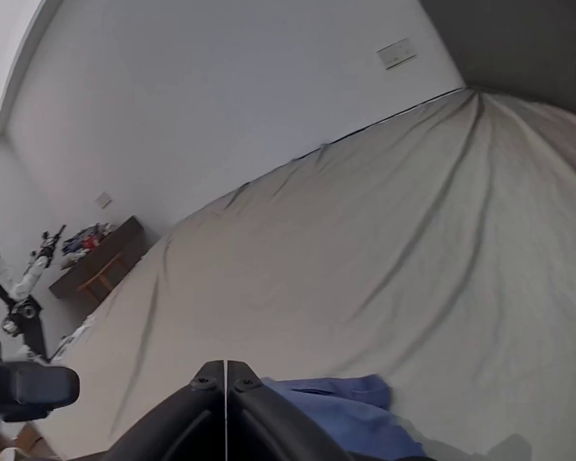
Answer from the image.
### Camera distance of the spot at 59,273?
6.1 feet

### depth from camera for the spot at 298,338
1.3 feet

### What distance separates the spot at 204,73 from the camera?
4.2 feet

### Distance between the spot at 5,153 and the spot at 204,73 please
7.5 feet

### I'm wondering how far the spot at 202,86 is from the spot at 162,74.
0.8 feet

